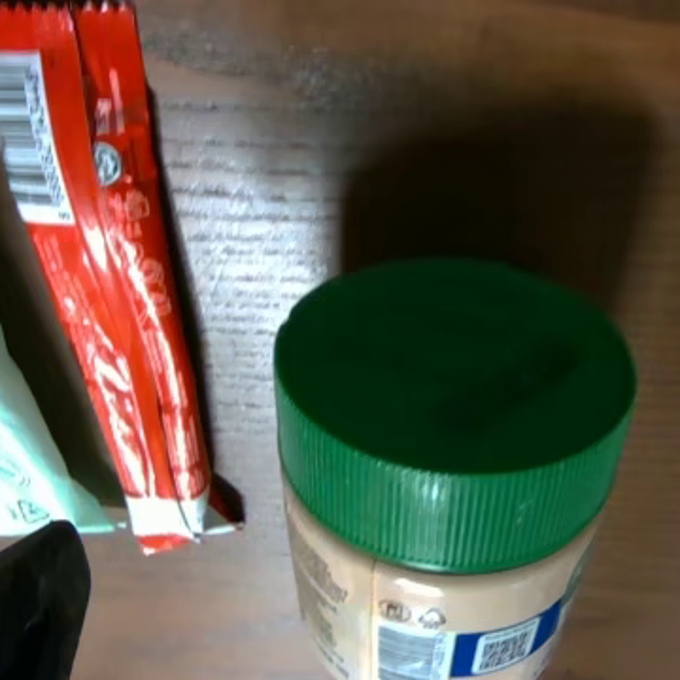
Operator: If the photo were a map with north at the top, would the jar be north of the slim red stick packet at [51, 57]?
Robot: No
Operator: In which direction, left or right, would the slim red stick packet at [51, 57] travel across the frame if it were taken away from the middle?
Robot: Left
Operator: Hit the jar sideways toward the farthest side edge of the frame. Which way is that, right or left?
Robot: Left
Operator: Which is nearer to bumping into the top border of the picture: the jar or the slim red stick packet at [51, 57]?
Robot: The slim red stick packet
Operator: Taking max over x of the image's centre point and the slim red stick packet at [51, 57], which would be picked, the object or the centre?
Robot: The centre
